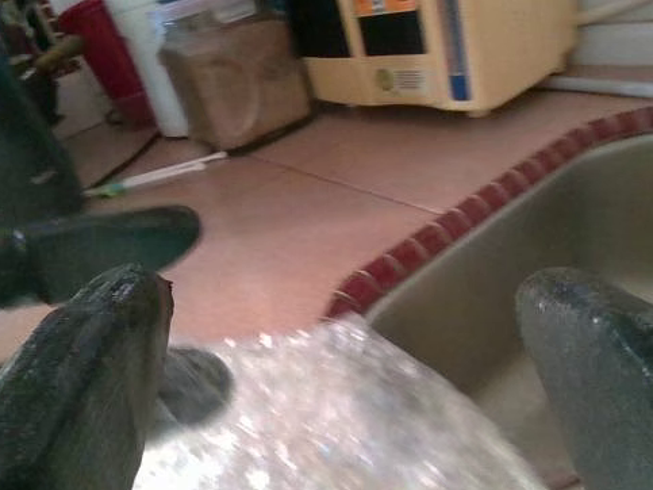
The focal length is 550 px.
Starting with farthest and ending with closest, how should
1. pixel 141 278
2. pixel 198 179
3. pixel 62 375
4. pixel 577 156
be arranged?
pixel 198 179 → pixel 577 156 → pixel 141 278 → pixel 62 375

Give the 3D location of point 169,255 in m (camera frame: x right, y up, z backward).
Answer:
(-0.054, -0.003, -0.186)

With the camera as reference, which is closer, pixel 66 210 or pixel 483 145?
pixel 483 145

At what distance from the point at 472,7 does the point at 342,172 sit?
14.9cm

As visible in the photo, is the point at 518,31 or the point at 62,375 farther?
the point at 518,31

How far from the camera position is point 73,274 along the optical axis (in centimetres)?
18.3

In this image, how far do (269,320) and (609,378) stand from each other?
0.769ft

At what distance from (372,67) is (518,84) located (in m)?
0.122

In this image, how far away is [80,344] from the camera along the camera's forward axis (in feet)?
0.223

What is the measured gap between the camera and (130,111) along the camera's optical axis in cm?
72.2

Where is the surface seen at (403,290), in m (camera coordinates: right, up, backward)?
(0.044, -0.026, -0.312)

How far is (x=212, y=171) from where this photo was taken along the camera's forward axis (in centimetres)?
52.4

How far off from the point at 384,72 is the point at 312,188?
0.395 feet

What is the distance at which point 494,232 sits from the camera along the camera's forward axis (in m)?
0.346

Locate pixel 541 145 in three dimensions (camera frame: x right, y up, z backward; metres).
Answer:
(0.152, 0.070, -0.386)

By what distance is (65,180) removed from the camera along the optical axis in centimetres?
48.2

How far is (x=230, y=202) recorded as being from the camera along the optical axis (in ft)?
1.470

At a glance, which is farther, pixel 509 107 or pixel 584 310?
pixel 509 107

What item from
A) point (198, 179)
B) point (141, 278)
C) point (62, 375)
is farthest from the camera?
point (198, 179)

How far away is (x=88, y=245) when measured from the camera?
0.598 feet

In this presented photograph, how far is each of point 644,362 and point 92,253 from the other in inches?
6.53

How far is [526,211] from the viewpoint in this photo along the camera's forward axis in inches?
14.19

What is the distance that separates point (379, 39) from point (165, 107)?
295mm
